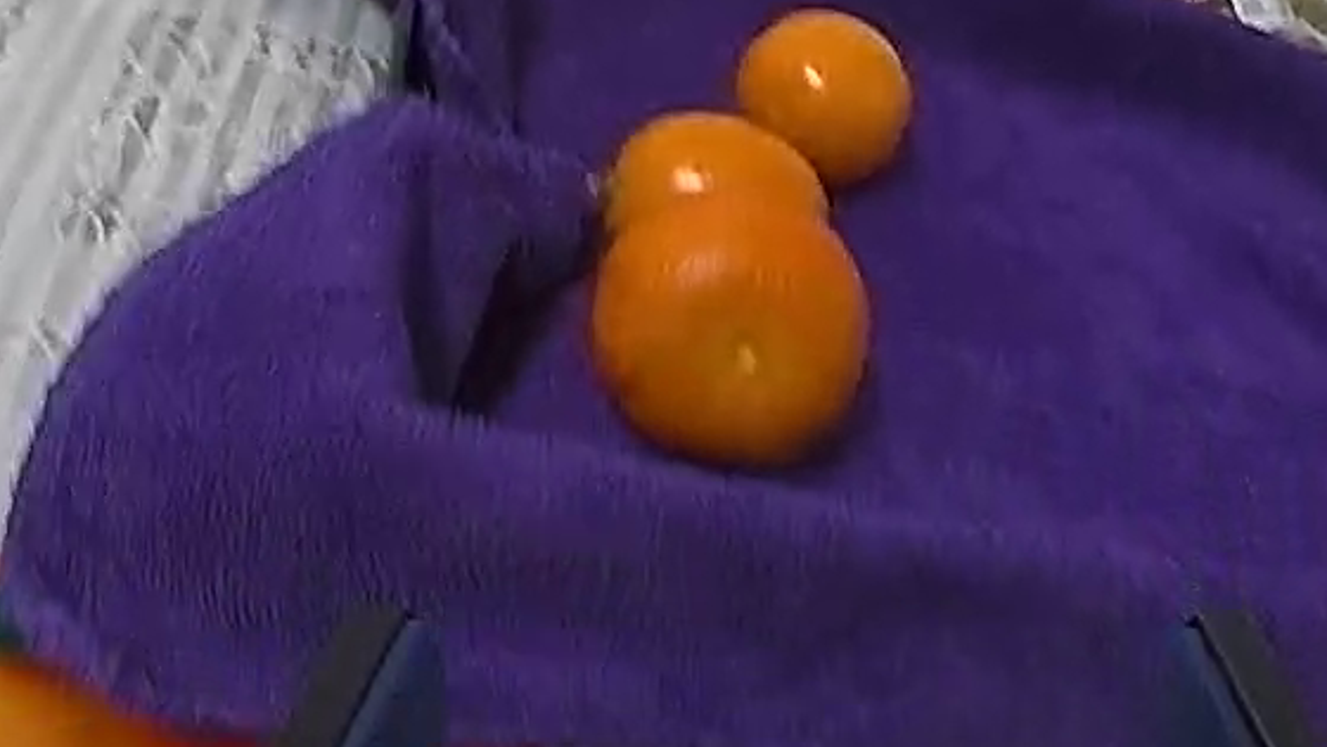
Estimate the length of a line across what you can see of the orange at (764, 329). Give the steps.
Physical span ≈ 4.0 cm
Opposite edges: (591, 329), (868, 329)
Apparent span = 868 − 591 = 277 px
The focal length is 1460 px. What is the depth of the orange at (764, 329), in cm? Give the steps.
Distance from the camera = focal length × physical span / apparent span = 1460 × 4.0 / 277 = 21.1 cm
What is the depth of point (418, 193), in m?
0.190
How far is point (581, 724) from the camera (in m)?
0.169
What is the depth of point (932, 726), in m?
0.181
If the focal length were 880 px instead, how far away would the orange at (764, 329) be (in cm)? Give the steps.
Distance from the camera = focal length × physical span / apparent span = 880 × 4.0 / 277 = 12.7 cm
